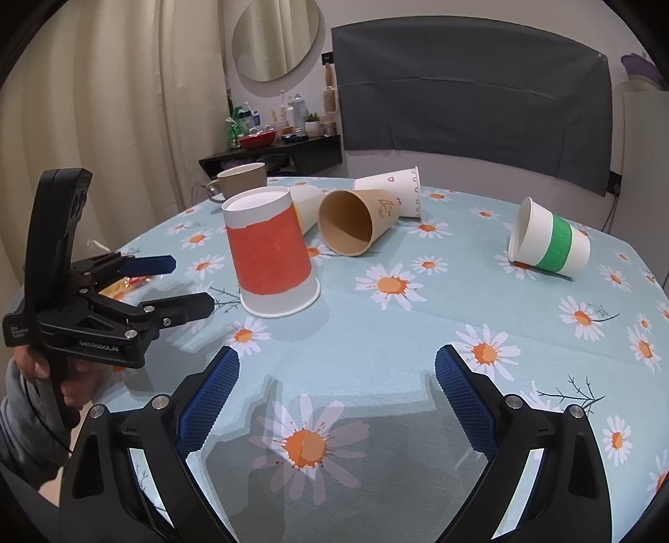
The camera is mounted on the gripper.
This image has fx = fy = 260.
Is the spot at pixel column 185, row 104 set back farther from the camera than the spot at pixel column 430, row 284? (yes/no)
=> Yes
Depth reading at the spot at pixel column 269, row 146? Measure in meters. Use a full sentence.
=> As far as I can tell, the spot at pixel column 269, row 146 is 0.947 m from the camera.
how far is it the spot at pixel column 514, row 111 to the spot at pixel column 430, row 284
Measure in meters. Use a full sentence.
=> The segment joining the spot at pixel column 514, row 111 and the spot at pixel column 430, row 284 has a length of 0.893 m.
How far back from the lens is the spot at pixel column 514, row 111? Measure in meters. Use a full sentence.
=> Relative to the camera, the spot at pixel column 514, row 111 sits at a depth of 0.592 m.
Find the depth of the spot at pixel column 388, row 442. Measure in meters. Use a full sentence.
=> From where the picture was taken, the spot at pixel column 388, row 442 is about 0.116 m away.
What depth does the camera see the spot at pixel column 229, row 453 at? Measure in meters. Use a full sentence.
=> The distance between the lens and the spot at pixel column 229, row 453 is 0.112 m.
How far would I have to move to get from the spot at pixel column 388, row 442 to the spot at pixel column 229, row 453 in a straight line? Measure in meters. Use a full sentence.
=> Measured in 3D, the distance from the spot at pixel column 388, row 442 to the spot at pixel column 229, row 453 is 0.089 m.
